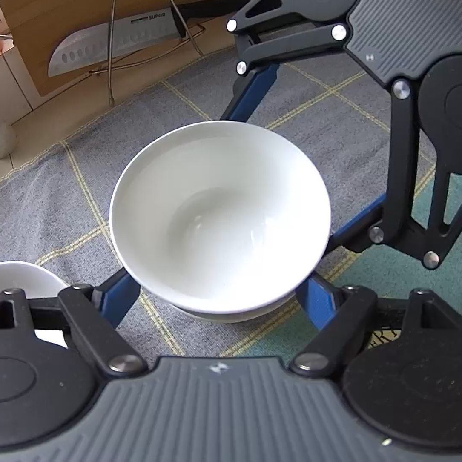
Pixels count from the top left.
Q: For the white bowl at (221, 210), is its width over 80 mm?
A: yes
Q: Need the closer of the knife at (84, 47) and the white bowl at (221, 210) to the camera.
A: the white bowl
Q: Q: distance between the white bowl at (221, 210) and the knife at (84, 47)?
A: 11.5 in
